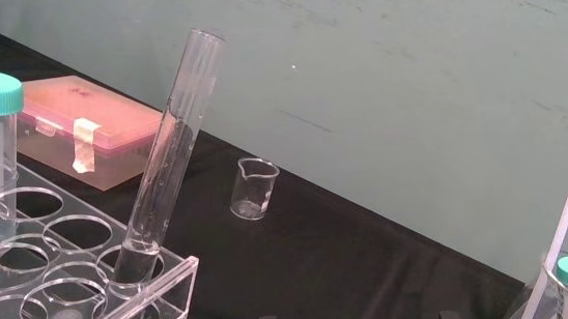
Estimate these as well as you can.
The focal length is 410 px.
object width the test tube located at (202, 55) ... 17 millimetres
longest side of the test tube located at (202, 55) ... 128 millimetres
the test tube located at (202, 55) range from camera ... 181 millimetres
